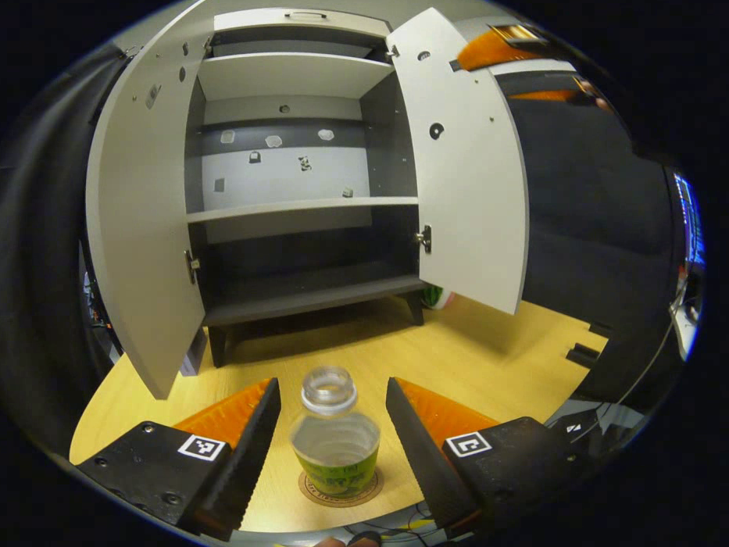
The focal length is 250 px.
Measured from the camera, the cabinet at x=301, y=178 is 629 millimeters away.
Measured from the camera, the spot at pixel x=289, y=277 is 594 millimeters away.
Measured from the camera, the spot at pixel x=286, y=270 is 645 millimeters away.
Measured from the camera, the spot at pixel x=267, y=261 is 631 millimeters away.
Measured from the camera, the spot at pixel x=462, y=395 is 335 millimeters away.
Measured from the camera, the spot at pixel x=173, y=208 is 261 millimeters away.
